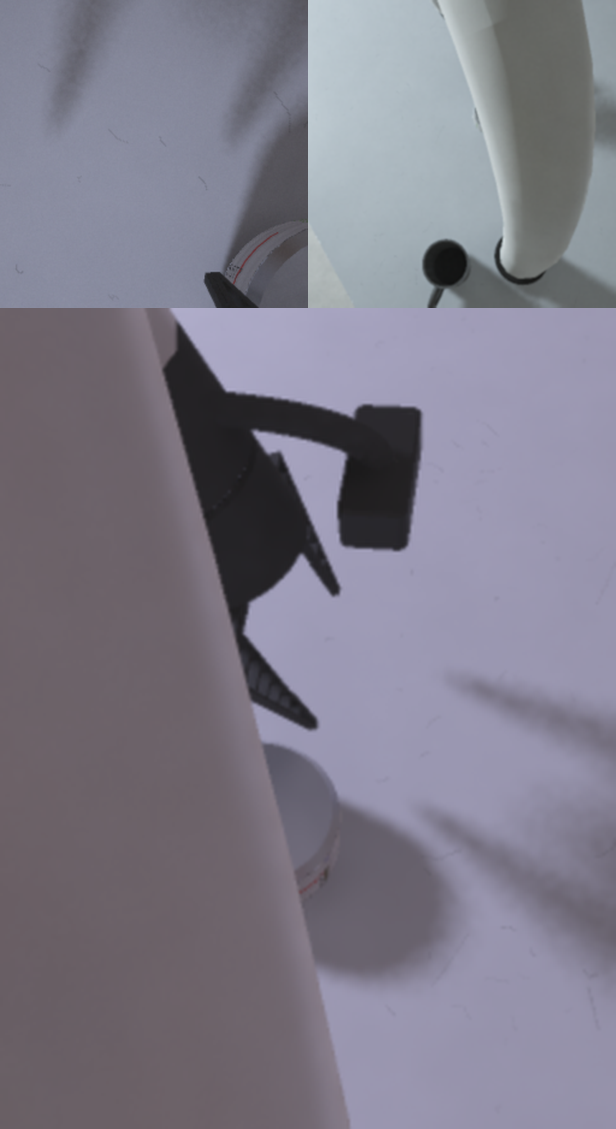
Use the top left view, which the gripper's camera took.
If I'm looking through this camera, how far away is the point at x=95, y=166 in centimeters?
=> Approx. 16.2 cm
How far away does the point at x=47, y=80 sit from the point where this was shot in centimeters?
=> Approx. 16.6 cm
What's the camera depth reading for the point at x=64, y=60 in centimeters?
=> Approx. 16.9 cm
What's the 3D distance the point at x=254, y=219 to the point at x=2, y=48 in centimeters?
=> Approx. 15.1 cm
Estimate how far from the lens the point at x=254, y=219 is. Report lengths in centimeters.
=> Approx. 16.7 cm
